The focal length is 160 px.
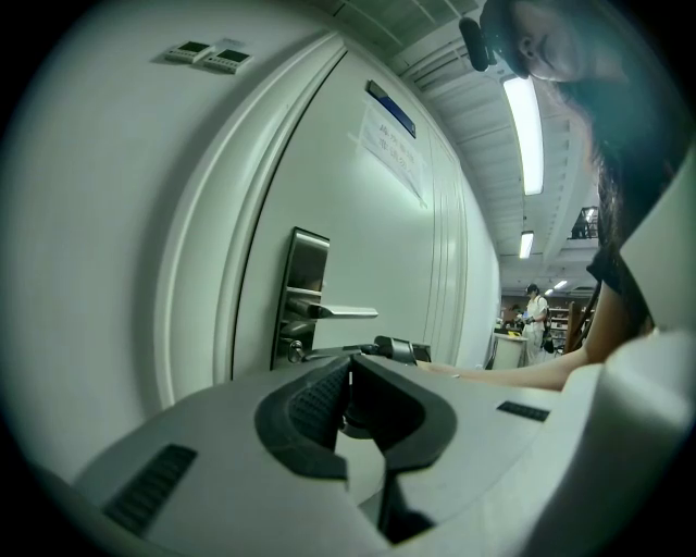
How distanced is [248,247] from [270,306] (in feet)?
0.303

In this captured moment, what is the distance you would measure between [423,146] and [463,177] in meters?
0.773

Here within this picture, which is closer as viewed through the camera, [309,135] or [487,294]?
[309,135]

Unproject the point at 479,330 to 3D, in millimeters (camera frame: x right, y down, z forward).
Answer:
(1256, 501, 1308)

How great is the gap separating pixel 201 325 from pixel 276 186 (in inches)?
9.16

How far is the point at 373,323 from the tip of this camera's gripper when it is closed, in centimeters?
27.0

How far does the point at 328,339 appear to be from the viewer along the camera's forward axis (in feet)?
0.974

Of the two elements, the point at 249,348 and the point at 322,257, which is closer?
the point at 249,348

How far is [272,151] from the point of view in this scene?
0.728 feet

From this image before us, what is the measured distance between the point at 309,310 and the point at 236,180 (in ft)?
0.704

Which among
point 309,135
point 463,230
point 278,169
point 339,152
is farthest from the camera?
point 463,230

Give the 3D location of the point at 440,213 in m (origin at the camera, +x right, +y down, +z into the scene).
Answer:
(0.398, -0.280, 0.630)

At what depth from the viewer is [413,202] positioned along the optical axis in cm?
48.3

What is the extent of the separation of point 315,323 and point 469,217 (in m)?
1.307

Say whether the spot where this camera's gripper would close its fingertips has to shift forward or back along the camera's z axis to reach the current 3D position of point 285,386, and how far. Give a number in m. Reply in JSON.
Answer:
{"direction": "back", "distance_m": 0.045}

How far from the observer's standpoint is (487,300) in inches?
63.48

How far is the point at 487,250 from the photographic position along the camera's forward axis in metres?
1.582

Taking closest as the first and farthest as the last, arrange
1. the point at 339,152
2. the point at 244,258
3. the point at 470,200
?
the point at 244,258, the point at 339,152, the point at 470,200

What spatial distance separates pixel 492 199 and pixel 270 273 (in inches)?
104.45

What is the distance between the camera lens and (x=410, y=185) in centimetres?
47.4

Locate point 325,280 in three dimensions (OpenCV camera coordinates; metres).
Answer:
(-0.042, 0.003, 0.291)

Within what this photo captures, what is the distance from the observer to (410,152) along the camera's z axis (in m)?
0.490

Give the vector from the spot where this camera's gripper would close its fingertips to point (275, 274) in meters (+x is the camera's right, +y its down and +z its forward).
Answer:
(-0.119, -0.059, 0.127)

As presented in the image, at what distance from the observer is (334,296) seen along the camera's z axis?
0.998ft

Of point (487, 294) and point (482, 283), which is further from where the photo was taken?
point (487, 294)

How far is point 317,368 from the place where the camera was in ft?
0.278

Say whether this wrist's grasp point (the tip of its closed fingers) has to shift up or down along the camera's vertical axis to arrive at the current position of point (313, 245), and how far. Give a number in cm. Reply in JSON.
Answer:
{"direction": "up", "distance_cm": 10.9}
